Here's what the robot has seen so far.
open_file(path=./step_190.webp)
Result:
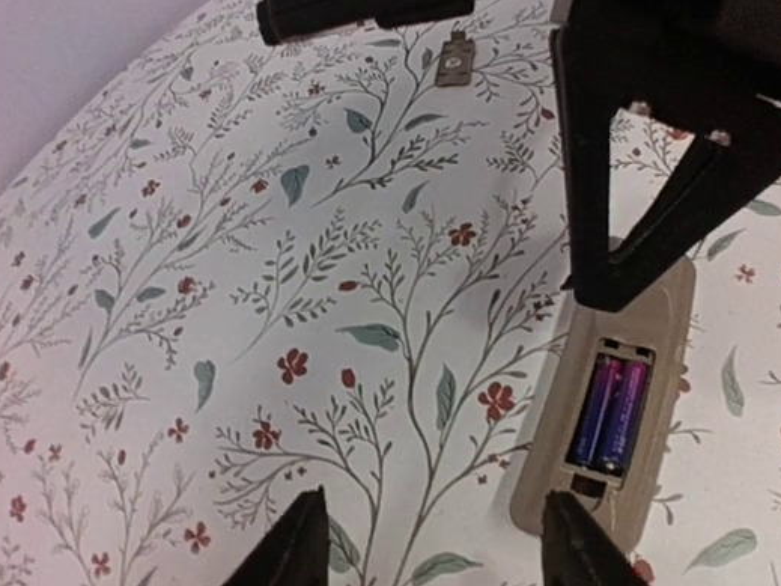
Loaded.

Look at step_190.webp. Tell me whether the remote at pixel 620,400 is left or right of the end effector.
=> right
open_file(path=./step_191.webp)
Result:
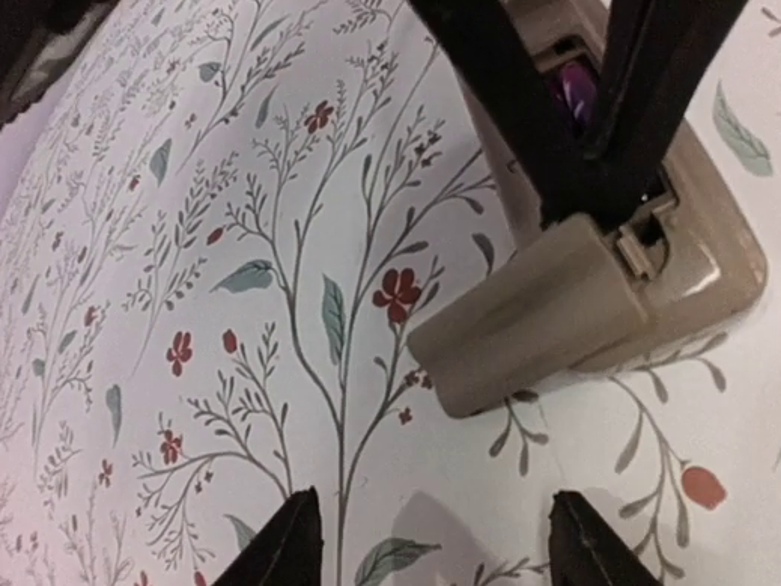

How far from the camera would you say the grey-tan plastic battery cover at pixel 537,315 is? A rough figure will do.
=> 4 inches
